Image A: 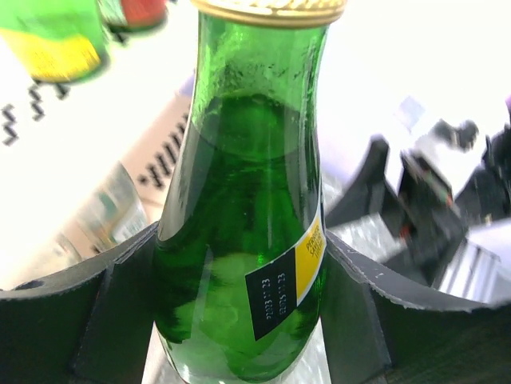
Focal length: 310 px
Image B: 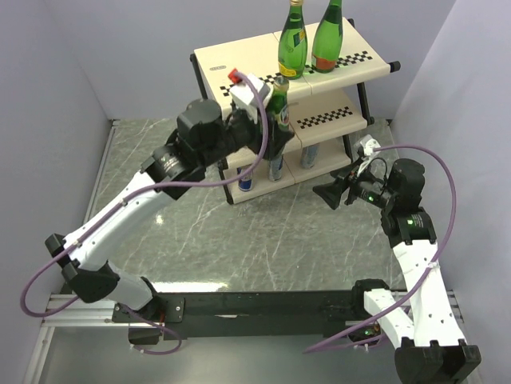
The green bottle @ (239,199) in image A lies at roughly 0.076 m from the camera.
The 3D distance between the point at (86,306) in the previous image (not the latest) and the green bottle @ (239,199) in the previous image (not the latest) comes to 0.045 m.
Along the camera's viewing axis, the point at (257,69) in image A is 0.064 m out.
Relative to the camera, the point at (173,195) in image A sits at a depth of 0.087 m.
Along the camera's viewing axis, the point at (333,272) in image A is 0.107 m out.
